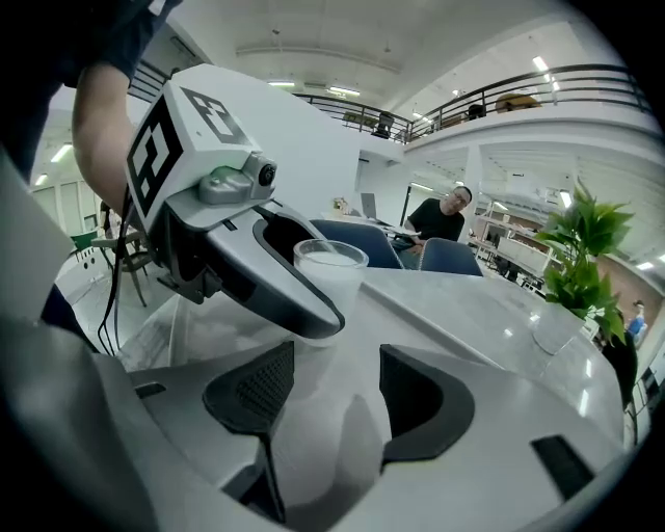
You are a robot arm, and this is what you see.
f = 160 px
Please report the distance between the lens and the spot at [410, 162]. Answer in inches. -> Roughly 151.8 inches.
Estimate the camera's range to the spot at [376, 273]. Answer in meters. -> The camera is 0.377 meters from the spot at [376, 273].
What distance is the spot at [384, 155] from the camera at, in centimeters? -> 373.4 centimeters.
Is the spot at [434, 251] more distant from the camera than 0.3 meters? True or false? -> True.
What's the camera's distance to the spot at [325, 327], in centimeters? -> The depth is 11.3 centimeters.
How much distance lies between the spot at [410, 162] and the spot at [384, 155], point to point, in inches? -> Roughly 33.8 inches in a straight line.
